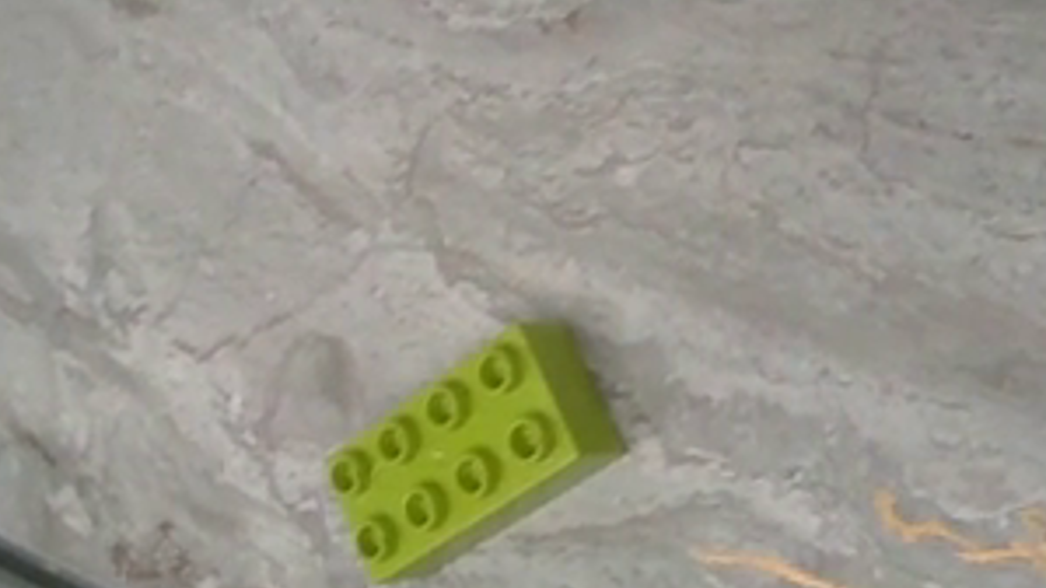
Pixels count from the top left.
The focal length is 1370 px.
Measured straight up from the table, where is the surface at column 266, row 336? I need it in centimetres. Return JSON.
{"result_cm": 0.0}

